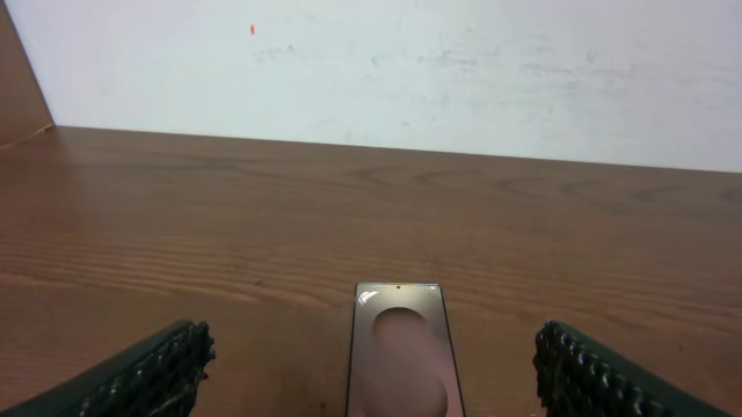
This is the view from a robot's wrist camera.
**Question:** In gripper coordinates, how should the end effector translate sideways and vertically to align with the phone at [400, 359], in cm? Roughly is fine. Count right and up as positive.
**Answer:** [2, -15]

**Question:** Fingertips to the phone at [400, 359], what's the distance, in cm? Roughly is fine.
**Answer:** 20

